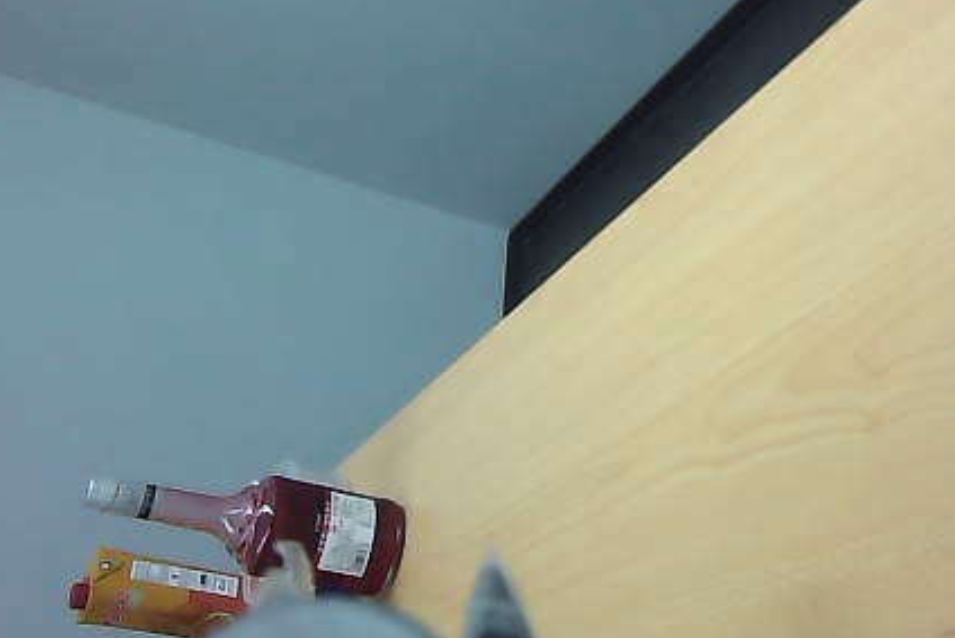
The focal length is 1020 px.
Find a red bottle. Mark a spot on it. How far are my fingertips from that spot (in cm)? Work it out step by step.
Where the fingertips would meet: pixel (392, 587), depth ≈ 9.6 cm
Red bottle: pixel (352, 535), depth ≈ 93.4 cm
Forward = object depth − fingertip depth = 93.4 − 9.6 = 83.8 cm
Right of the fingertips ≈ -11.4 cm
Down from the fingertips ≈ 27.8 cm
Distance = √(forward² + right² + down²) = √(83.8² + (-11.4)² + 27.8²) = 89.0 cm
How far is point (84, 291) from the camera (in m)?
2.076
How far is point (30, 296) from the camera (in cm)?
202.0
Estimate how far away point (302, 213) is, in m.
2.422
